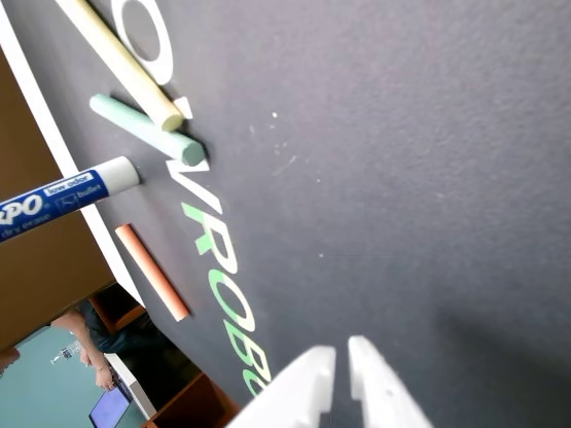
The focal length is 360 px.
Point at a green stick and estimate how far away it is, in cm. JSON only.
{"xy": [145, 128], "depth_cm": 15.0}
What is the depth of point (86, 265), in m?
0.497
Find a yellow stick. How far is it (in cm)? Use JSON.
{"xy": [113, 51], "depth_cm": 13.9}
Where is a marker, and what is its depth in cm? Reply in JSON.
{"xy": [68, 197], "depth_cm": 18.2}
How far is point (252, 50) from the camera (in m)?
0.097
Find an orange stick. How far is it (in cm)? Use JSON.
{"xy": [153, 272], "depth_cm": 26.1}
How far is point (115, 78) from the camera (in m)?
0.167
